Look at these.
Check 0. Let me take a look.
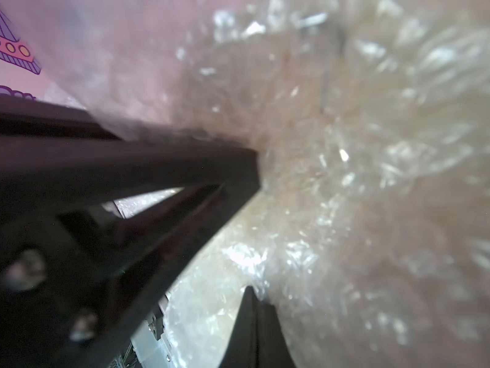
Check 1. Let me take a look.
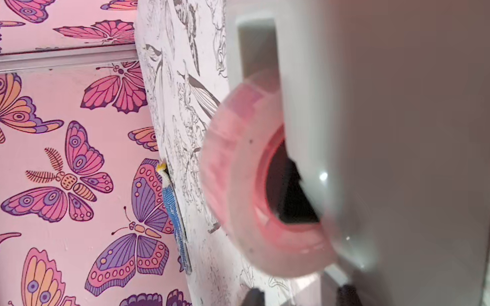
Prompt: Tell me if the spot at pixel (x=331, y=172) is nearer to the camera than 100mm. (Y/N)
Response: Y

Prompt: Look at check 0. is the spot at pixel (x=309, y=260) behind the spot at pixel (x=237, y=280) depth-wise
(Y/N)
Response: N

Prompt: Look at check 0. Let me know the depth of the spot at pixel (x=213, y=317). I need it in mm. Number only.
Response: 121

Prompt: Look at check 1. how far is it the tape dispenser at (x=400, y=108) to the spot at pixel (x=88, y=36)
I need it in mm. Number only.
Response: 847

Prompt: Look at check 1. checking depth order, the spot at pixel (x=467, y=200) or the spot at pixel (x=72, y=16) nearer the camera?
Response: spot at pixel (x=467, y=200)

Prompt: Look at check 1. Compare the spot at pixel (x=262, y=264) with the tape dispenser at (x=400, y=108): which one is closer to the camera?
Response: tape dispenser at (x=400, y=108)

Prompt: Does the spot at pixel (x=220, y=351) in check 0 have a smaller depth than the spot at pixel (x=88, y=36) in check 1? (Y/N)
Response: Y

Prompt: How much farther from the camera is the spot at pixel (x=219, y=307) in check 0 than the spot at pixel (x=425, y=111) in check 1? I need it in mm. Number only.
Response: 55

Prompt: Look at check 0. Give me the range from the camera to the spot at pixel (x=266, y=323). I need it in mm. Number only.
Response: 71

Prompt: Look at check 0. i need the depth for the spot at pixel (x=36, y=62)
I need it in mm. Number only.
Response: 435

